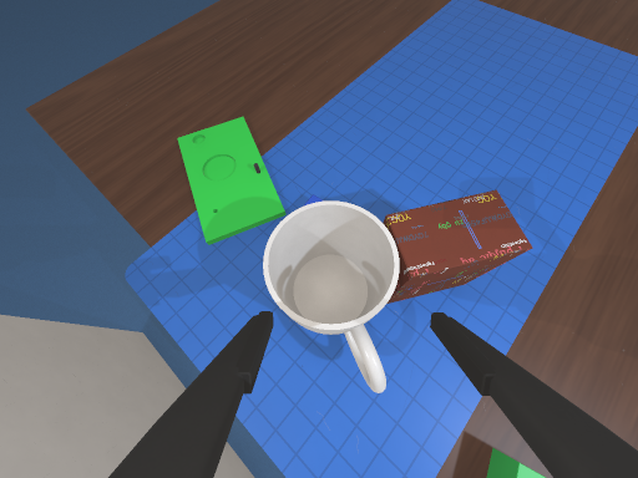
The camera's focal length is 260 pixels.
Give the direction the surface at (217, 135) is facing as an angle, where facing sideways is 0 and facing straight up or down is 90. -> Approximately 90°.
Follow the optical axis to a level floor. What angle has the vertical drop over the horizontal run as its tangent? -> Approximately 66°.
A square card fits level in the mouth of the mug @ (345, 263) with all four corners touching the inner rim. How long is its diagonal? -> Approximately 3 inches.
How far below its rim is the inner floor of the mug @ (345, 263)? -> Approximately 3 inches.
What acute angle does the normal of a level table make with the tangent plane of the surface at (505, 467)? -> Approximately 0°.
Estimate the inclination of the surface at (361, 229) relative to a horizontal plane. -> Approximately 89°.
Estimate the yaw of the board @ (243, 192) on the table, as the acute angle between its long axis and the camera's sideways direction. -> Approximately 67°.
